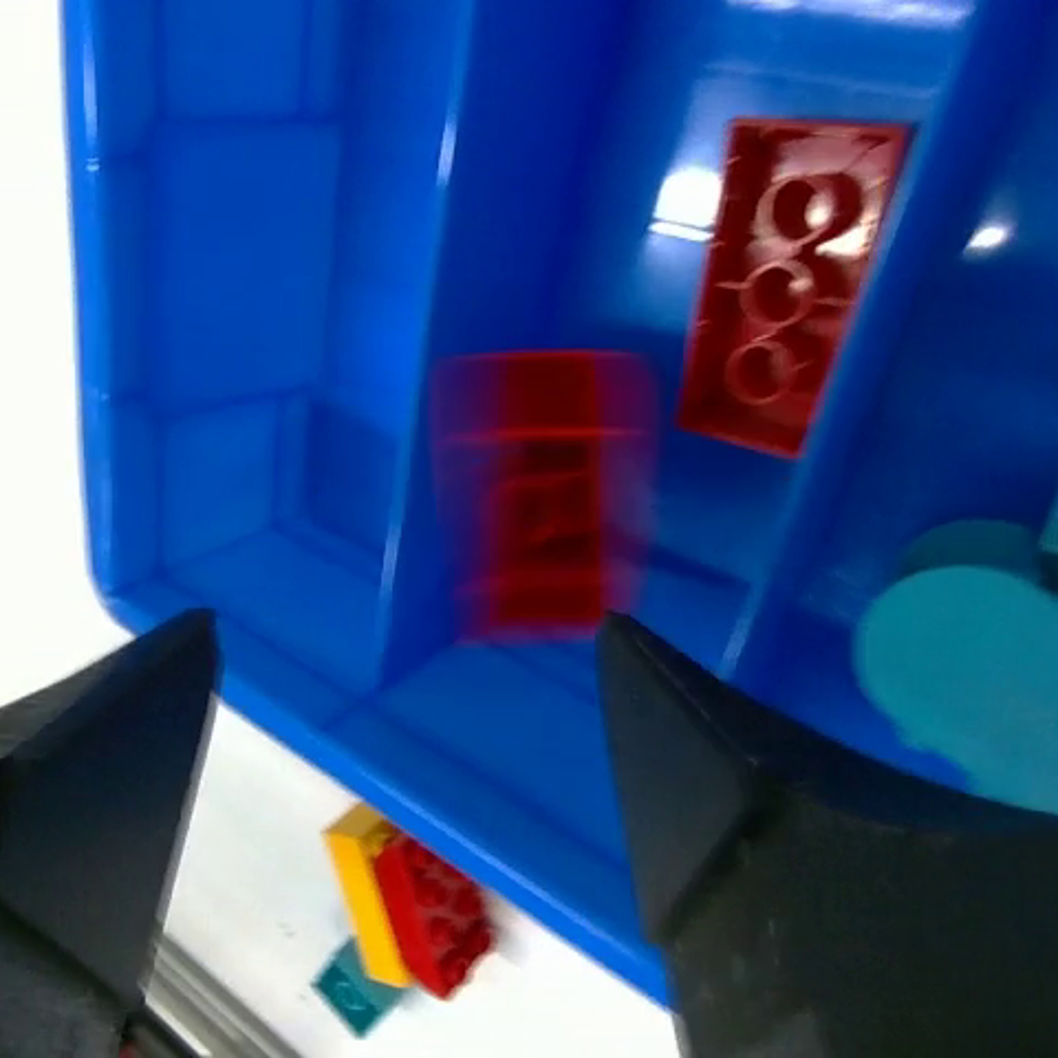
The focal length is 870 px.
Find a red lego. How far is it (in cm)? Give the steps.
Position in the image: (807, 186)
Edges: (758, 449), (820, 122)
Apparent size = sqrt((820 - 758)**2 + (449 - 122)**2) = 333 px
Physical size ~ 6.5 cm
Distance = focal length * physical size / apparent size = 870 * 6.5 / 333 = 17.0 cm
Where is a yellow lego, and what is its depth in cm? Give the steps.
Position in the image: (362, 832)
Edges: (353, 808), (405, 986)
Apparent size = sqrt((405 - 353)**2 + (986 - 808)**2) = 185 px
Physical size ~ 6.7 cm
Distance = focal length * physical size / apparent size = 870 * 6.7 / 185 = 31.5 cm
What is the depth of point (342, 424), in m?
0.28
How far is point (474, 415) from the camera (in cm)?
20.5
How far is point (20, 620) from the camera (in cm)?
47.8
